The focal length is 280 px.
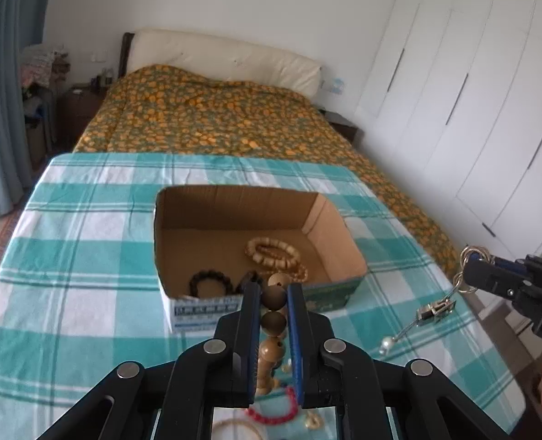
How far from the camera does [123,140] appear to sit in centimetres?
123.1

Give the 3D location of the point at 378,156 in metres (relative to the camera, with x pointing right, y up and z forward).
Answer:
(1.045, 0.616, 2.577)

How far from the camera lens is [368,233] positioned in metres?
0.622

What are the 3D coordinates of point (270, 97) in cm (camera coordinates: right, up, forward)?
(-0.4, 97.6, 209.8)

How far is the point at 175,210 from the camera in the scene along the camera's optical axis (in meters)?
0.437

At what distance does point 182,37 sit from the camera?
5.765ft

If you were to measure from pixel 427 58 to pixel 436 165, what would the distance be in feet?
3.178

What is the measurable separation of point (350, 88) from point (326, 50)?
523 mm

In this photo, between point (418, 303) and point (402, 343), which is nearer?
point (402, 343)

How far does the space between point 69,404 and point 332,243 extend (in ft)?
1.515

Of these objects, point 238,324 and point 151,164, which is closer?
point 238,324

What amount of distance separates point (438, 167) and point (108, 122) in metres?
2.343

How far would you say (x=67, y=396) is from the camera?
208 millimetres

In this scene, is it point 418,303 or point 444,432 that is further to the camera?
point 418,303

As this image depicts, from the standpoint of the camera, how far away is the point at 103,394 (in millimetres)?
51

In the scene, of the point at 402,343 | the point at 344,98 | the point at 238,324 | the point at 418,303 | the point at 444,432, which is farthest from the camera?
the point at 344,98

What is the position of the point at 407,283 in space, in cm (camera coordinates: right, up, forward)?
(27.6, -12.9, 51.5)

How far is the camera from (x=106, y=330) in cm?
29.4

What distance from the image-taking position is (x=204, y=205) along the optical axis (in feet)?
1.481

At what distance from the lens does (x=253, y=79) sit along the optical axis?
2114mm

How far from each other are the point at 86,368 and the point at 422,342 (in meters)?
0.504

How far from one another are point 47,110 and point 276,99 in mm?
1810

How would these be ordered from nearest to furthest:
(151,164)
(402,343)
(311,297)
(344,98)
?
(311,297)
(402,343)
(151,164)
(344,98)
